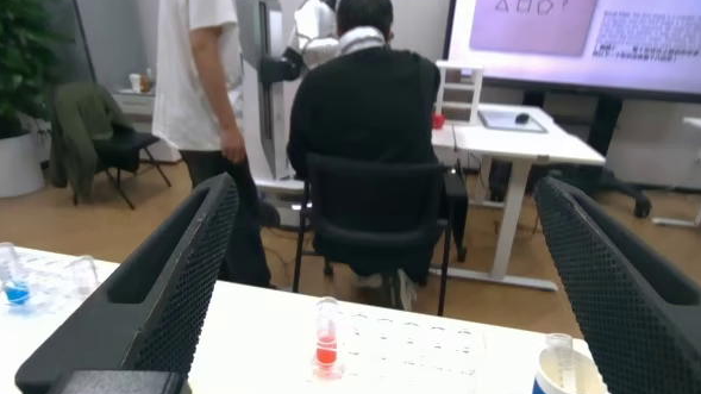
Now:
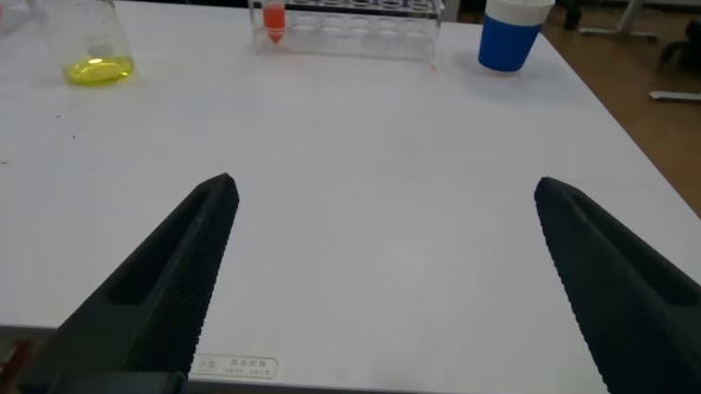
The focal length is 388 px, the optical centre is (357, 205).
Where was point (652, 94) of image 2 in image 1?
out of view
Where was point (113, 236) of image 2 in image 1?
out of view
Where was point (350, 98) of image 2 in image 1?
out of view
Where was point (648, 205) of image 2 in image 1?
out of view
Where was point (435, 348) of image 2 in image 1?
out of view
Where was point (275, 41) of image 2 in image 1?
[327, 368]
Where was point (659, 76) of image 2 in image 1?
out of view
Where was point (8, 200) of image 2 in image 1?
out of view
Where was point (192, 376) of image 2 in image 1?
out of view
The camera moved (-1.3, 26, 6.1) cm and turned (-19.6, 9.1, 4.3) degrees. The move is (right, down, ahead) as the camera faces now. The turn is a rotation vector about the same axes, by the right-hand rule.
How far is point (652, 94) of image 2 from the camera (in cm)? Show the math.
Match in image 1: out of view, so can't triangulate
Depth by eye ≈ 201.2 cm
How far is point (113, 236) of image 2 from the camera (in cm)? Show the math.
Match in image 1: out of view, so can't triangulate
Depth by eye ≈ 28.0 cm
